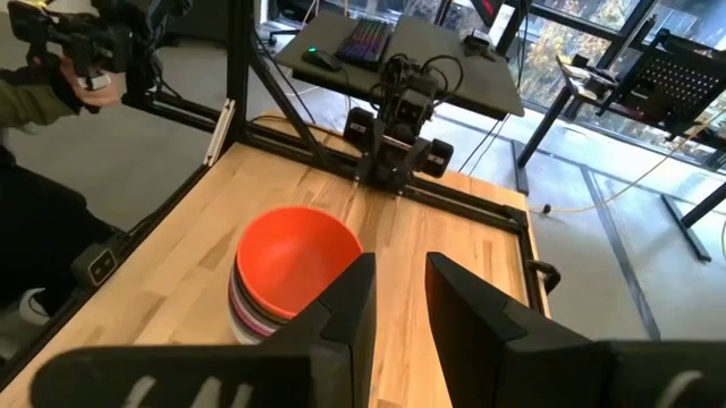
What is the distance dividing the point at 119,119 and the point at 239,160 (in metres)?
1.78

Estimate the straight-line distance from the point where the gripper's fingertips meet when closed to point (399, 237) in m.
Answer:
0.68

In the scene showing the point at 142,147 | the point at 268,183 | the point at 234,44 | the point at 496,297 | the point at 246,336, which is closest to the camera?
the point at 496,297

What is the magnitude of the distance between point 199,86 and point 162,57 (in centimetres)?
47.7

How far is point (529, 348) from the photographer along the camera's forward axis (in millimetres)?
54

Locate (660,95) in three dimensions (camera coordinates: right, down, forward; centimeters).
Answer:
(160.0, -60.2, 200.0)

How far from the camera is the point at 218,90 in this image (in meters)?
2.58

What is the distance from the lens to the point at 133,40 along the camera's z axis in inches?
29.67

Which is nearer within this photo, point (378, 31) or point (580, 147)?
point (378, 31)

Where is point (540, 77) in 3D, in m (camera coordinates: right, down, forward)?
(1.698, -1.268, 3.630)

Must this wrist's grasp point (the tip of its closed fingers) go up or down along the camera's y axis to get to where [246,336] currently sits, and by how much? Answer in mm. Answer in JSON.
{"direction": "down", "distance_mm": 144}

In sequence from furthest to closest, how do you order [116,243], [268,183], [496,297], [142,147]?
1. [142,147]
2. [268,183]
3. [116,243]
4. [496,297]

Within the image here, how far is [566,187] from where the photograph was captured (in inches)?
112.99

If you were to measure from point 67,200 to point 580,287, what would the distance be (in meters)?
2.33

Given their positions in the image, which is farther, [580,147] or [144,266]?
[580,147]

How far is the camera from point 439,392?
0.56m

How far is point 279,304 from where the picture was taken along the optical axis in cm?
42.7

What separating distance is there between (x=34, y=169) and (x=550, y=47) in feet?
13.03

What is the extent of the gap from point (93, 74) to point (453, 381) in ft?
2.73

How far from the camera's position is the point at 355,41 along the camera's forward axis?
50.87 inches

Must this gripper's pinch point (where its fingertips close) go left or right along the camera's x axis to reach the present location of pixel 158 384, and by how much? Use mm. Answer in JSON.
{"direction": "left", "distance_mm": 31}

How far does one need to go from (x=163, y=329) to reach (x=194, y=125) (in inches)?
20.73

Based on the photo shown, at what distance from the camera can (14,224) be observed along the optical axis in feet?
2.59

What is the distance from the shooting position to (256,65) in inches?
29.43

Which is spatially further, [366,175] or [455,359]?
[366,175]

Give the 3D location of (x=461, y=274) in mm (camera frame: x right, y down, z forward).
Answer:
(22, 17, 88)

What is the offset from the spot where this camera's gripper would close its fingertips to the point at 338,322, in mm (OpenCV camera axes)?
(-16, 2, -44)
